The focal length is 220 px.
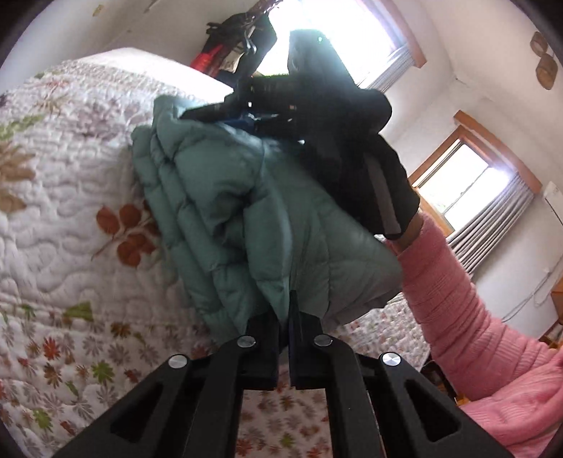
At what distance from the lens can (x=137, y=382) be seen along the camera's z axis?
0.264 ft

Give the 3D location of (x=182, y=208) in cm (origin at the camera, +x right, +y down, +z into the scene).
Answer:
(-7.0, -1.5, 14.4)

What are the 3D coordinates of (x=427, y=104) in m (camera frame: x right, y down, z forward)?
(2.150, -1.875, 2.366)

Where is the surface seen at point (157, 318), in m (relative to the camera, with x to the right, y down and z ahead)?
(-0.080, 0.057, 0.118)

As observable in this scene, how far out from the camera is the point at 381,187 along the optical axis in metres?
0.19

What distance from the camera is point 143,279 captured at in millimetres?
129

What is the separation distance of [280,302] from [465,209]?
3070mm

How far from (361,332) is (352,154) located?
8.55 inches

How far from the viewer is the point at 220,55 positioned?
1.29 m

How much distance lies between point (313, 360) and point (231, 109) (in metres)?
0.19

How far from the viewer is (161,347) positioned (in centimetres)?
10.7

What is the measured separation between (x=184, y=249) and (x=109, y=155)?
0.15 meters

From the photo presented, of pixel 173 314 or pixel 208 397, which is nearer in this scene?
pixel 208 397

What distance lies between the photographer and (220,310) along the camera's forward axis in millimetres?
132

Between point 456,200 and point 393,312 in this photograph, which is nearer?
point 393,312

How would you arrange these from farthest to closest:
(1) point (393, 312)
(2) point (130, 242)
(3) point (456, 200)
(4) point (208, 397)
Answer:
(3) point (456, 200), (1) point (393, 312), (2) point (130, 242), (4) point (208, 397)

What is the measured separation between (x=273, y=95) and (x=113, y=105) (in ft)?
0.96

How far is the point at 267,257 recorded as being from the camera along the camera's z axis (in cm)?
11.3

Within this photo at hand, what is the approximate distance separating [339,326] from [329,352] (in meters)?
0.17

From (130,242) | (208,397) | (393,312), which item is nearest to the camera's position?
(208,397)

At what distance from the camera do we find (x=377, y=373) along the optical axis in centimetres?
6.1

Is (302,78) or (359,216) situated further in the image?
(359,216)

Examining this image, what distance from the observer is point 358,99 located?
15.4cm
